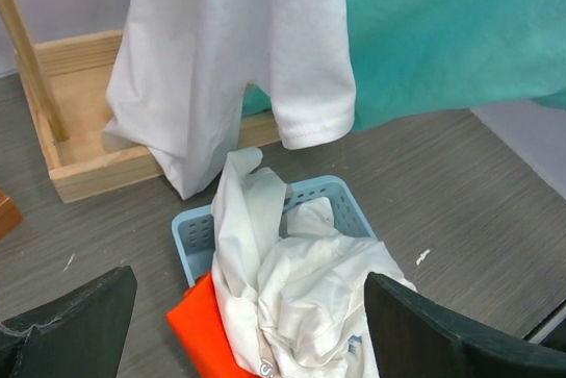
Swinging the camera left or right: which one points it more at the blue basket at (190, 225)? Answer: Left
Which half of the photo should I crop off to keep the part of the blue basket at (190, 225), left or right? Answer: Right
